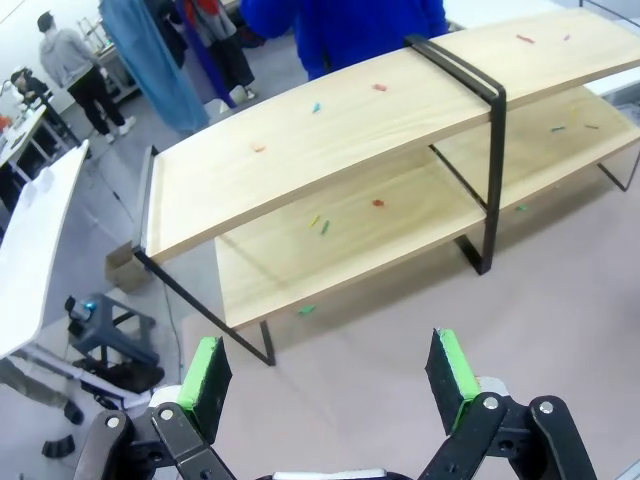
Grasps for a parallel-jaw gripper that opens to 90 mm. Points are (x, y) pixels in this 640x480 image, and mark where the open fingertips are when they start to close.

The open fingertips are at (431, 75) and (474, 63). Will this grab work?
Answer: Yes

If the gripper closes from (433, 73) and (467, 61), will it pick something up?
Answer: Yes

